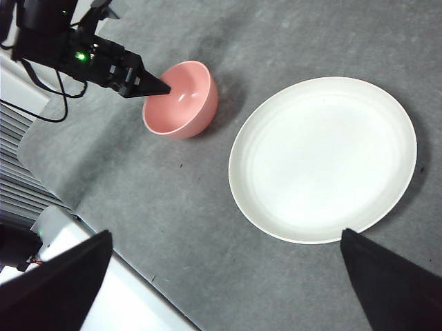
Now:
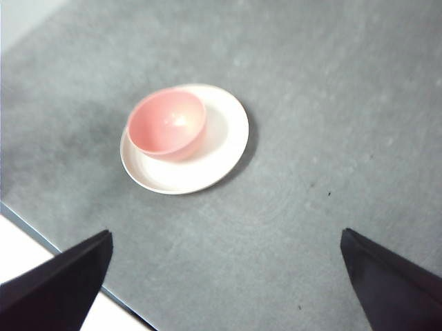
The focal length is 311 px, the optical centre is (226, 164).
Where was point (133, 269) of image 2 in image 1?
[190, 276]
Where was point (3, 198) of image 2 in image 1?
[76, 209]
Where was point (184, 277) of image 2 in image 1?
[243, 286]
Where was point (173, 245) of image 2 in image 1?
[229, 248]
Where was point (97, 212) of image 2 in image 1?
[153, 216]
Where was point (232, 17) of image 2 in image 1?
out of view
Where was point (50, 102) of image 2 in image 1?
[108, 110]
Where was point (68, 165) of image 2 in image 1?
[126, 170]
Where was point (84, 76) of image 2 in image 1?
hidden
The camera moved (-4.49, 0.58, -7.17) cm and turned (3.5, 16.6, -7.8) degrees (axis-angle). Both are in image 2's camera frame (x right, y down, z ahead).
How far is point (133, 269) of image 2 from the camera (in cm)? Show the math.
In image 1: (190, 276)
Lens distortion: small
Without the rotation = (190, 276) rotated by (-3.5, -16.6, 7.8) degrees = (72, 296)
Disparity in x = 72 - 133 = -61 px
Pixels from centre = 72 - 226 = -154 px
Depth = (focal length * move right - pixels from centre * move ahead) / disparity = (311 * (-4.49) - (-154) * (-7.17)) / (-61) = (-1396.39 - 1104.18) / (-61) = -2500.57 / (-61) = 41.0 cm
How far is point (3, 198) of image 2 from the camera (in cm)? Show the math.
In image 1: (76, 209)
Lens distortion: small
Without the rotation = (76, 209) rotated by (-3.5, -16.6, 7.8) degrees = (-68, 208)
Disparity in x = -68 - 3 = -71 px
Pixels from centre = -68 - 226 = -294 px
Depth = (focal length * move right - pixels from centre * move ahead) / disparity = (311 * (-4.49) - (-294) * (-7.17)) / (-71) = (-1396.39 - 2107.98) / (-71) = -3504.37 / (-71) = 49.4 cm
